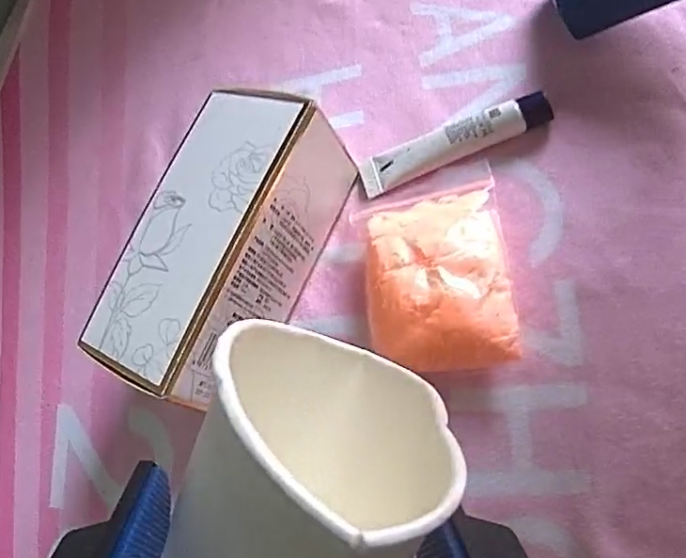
### how about pixel [2, 288], is it farther than 100mm from the camera
Yes

### Need to know how much deeper pixel [257, 35] is than pixel [392, 201]. Report lengths in mm.
About 65mm

### Relative to the camera, is pixel [54, 119] nearer than pixel [676, 349]?
No

### Say the depth of pixel [449, 370]. Report lengths in mm.
About 188mm

### what is distance of pixel [463, 294] to the camera
Report lengths in mm.
About 177mm

### Find the real distance, not the image one, between pixel [463, 294] and pixel [449, 370]. Report lengths in mm.
About 27mm

